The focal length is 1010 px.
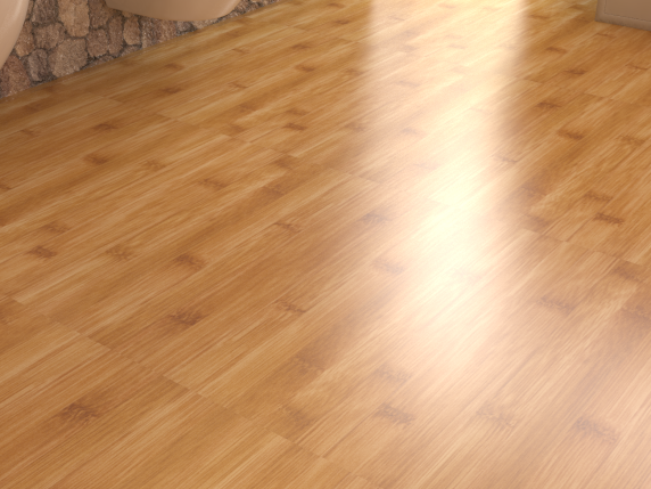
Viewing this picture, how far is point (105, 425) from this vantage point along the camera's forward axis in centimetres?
153

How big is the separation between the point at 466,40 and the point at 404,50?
0.75ft

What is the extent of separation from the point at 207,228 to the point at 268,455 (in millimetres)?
724

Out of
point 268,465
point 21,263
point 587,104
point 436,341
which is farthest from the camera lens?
point 587,104

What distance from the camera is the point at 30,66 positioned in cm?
276

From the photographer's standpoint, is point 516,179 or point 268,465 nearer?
point 268,465

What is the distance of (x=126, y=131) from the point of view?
100 inches

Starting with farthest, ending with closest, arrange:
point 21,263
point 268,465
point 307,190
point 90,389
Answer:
point 307,190, point 21,263, point 90,389, point 268,465

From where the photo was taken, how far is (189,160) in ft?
7.88

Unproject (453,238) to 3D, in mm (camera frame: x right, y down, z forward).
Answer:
(260, -12, 2078)

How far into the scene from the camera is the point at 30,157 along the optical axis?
2400mm

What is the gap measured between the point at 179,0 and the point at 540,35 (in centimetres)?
123

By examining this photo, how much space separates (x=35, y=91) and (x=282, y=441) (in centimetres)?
166

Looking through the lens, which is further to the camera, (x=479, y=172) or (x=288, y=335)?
(x=479, y=172)

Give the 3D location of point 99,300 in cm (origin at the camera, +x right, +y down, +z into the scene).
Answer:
(-42, 10, 184)

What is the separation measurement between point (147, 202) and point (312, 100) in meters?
0.73

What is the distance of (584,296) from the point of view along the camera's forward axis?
1890 mm

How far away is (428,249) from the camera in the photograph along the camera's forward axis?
2.04m

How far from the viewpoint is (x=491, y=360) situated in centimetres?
171

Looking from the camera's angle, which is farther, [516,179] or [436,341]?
[516,179]

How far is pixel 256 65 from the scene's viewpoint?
9.88ft

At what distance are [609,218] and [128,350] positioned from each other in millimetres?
1071

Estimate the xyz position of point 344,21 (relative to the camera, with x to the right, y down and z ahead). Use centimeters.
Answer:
(6, -75, 342)
